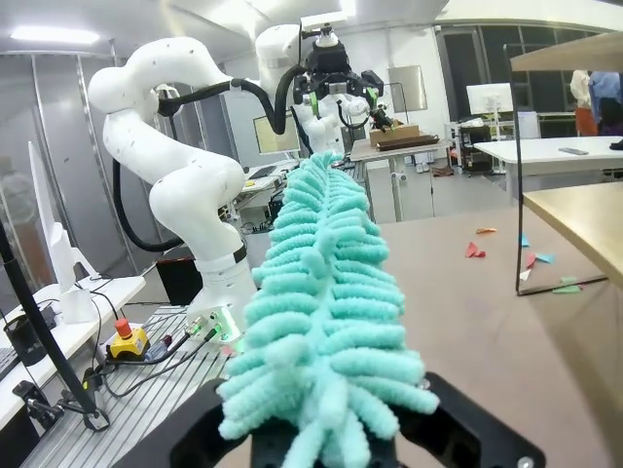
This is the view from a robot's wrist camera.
**Of pixel (x=452, y=118) and pixel (x=54, y=374), which is a longer way from the camera?**
Pixel (x=452, y=118)

**Tell me the distance from the viewpoint to pixel (x=527, y=117). Answer in meters.**
4.12 meters

**depth of pixel (x=440, y=106)
Answer in meters.**
5.64 meters

